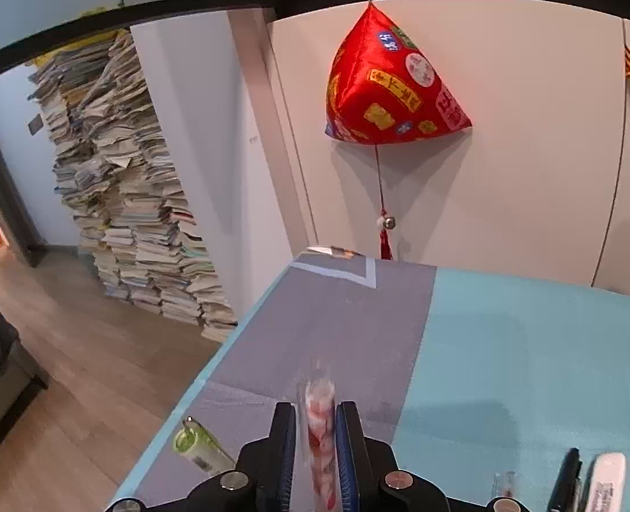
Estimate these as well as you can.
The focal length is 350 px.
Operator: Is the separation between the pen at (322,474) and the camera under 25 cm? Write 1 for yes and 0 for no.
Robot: 1
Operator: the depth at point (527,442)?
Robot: Approx. 18 cm.
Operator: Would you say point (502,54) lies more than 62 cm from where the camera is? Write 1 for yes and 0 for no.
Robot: 0
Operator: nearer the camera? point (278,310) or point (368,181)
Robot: Point (278,310).
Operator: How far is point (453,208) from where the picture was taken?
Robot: Approx. 53 cm.
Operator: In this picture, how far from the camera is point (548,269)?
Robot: Approx. 49 cm.
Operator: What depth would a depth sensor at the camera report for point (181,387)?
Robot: Approx. 96 cm.
